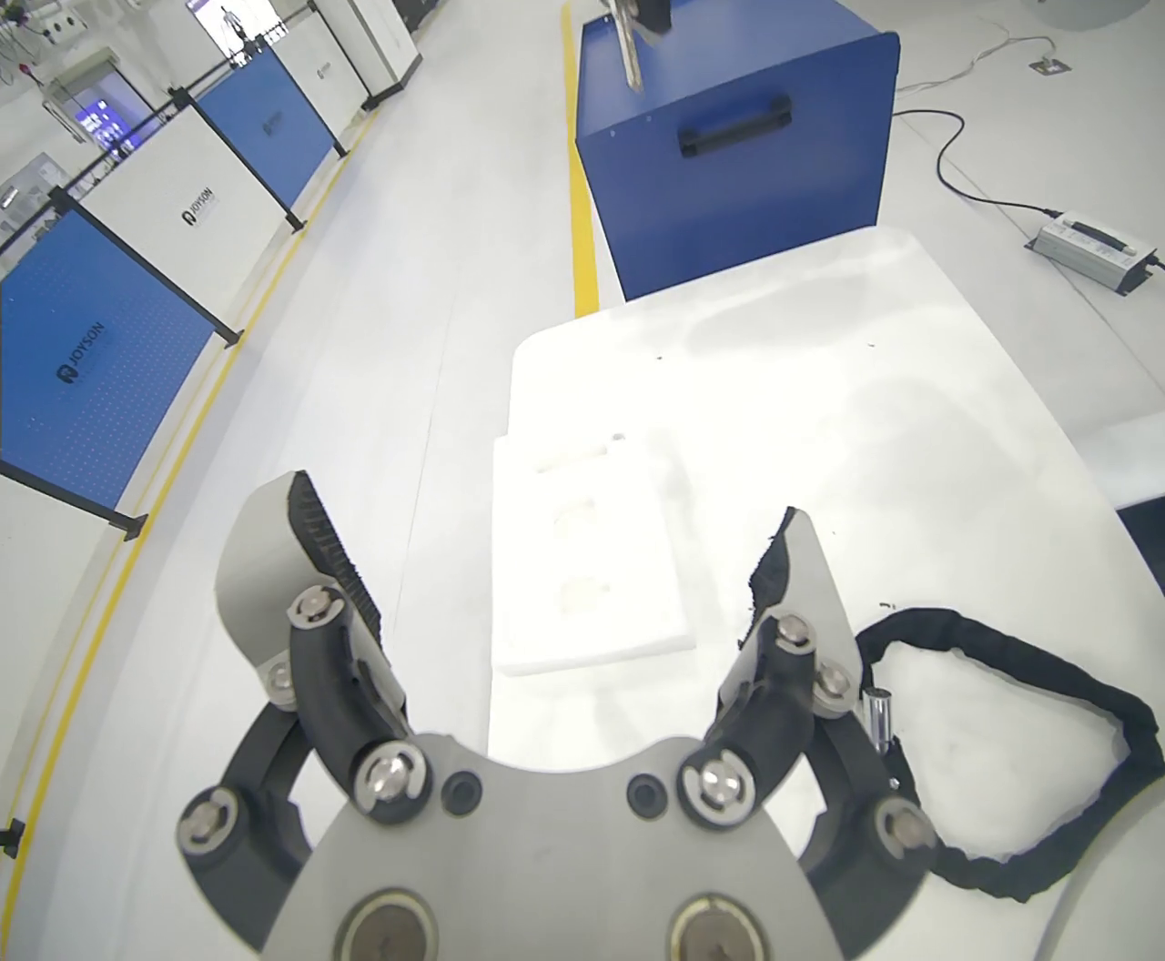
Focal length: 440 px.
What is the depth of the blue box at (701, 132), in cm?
54.5
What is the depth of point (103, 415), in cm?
214.0
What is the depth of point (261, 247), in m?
3.30
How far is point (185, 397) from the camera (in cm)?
262.5
